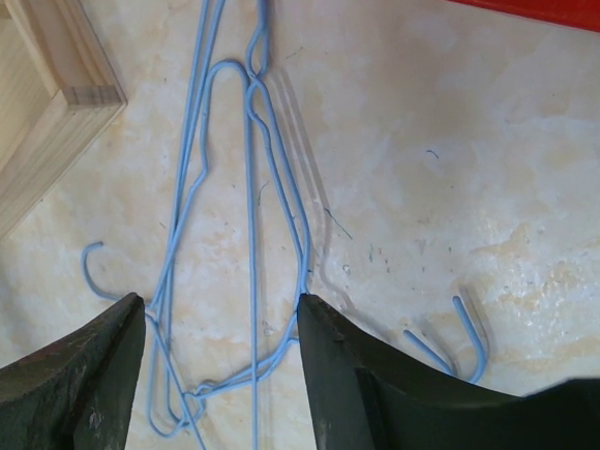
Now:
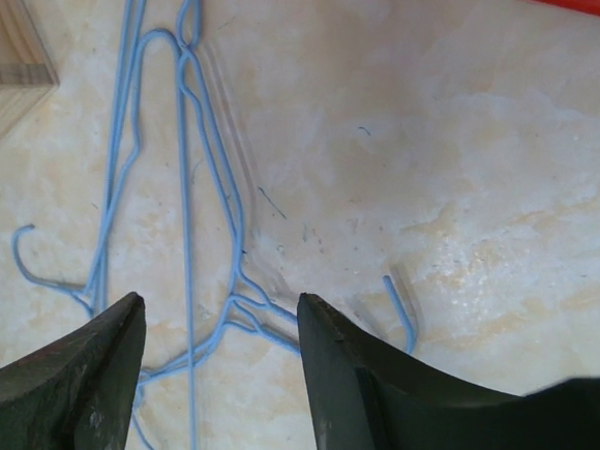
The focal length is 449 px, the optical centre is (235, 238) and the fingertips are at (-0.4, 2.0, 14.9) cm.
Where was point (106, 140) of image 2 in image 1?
[174, 163]
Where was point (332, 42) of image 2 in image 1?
[400, 70]
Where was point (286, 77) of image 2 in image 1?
[353, 103]
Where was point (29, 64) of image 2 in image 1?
[100, 86]
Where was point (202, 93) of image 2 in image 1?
[270, 118]
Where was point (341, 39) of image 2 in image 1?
[409, 67]
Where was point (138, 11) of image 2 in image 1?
[208, 42]
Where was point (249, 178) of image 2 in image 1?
[316, 199]
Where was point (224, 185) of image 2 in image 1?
[290, 206]
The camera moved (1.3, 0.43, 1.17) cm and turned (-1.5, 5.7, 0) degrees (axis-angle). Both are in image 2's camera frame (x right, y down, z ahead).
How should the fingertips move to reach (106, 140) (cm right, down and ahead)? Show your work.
Same point in image 1: (174, 163)
Lens distortion: small, but there's too little parallax to triangulate reliably
Depth by eye: about 31.3 cm
Right of the camera = (x - centre x) * depth / focal length = (106 - 235) * 31.3 / 449 = -9.0 cm
Down from the camera = (y - centre y) * depth / focal length = (140 - 238) * 31.3 / 449 = -6.8 cm
From the fingertips = (right, down, depth) - fingertips = (-9.0, -6.8, 31.3) - (-0.4, 2.0, 14.9) = (-8.6, -8.8, 16.4) cm
Would the fingertips close on that exact spot? no
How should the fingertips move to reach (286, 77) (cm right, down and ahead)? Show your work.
Same point in image 1: (353, 103)
Lens distortion: small
Corrected for the turn = (353, 103) rotated by (1.5, -5.7, 0) degrees = (307, 93)
Disparity in x = 307 - 286 = 21 px
Pixels from centre = 307 - 235 = 72 px
Depth = (focal length * move right - pixels from centre * move ahead) / disparity = (449 * 1.3 - 72 * 1.17) / 21 = (583.7 - 84.24) / 21 = 499.46 / 21 = 23.8 cm
Right of the camera = (x - centre x) * depth / focal length = (286 - 235) * 23.8 / 449 = 2.7 cm
Down from the camera = (y - centre y) * depth / focal length = (77 - 238) * 23.8 / 449 = -8.5 cm
From the fingertips = (right, down, depth) - fingertips = (2.7, -8.5, 23.8) - (-0.4, 2.0, 14.9) = (3.1, -10.5, 8.9) cm
Would the fingertips close on that exact spot? no
